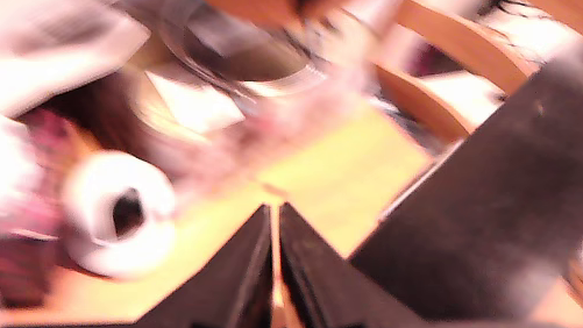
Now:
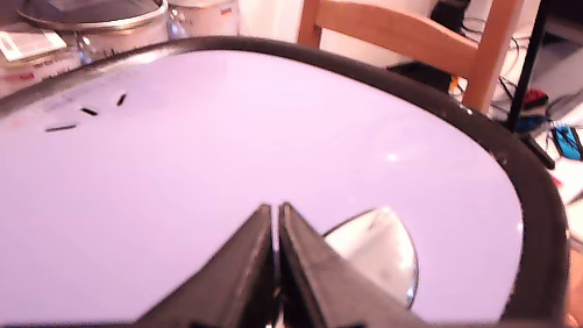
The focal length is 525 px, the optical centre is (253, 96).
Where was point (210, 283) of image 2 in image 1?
on the gripper
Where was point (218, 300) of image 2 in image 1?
on the gripper
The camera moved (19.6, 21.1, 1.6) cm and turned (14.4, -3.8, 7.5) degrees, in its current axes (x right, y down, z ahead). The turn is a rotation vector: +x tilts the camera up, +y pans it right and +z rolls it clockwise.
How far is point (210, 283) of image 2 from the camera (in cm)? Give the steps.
Same point in image 1: it moves with the camera, so can't triangulate
Depth by eye ≈ 9.1 cm
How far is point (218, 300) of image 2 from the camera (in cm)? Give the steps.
Same point in image 1: it moves with the camera, so can't triangulate
Depth by eye ≈ 8.5 cm
